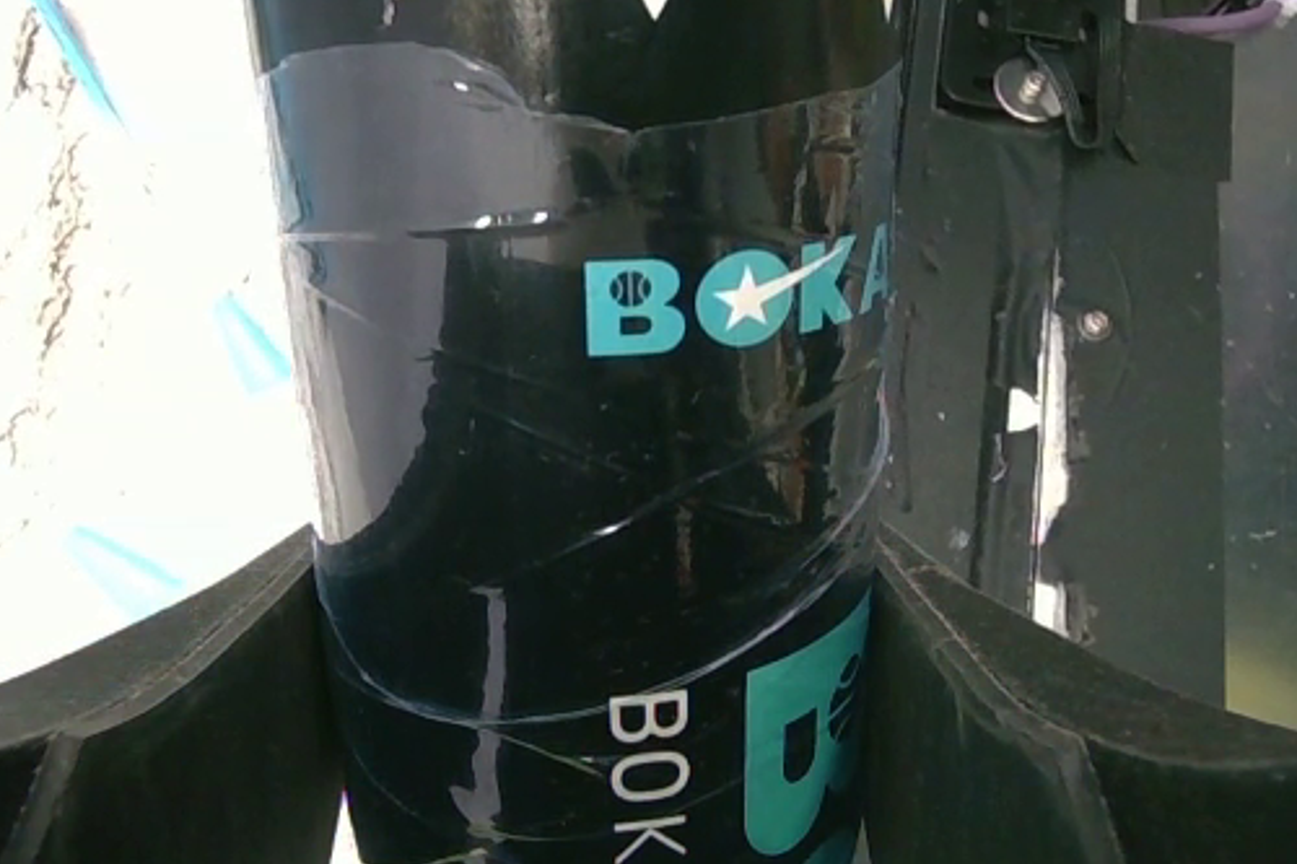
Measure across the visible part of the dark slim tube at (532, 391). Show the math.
Actual size ~ 5.5 cm
Edges: (302, 391), (878, 391)
Size in pixels = 878 - 302 = 576 px
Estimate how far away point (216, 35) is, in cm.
40.0
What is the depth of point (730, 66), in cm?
7.7
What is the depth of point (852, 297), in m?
0.09
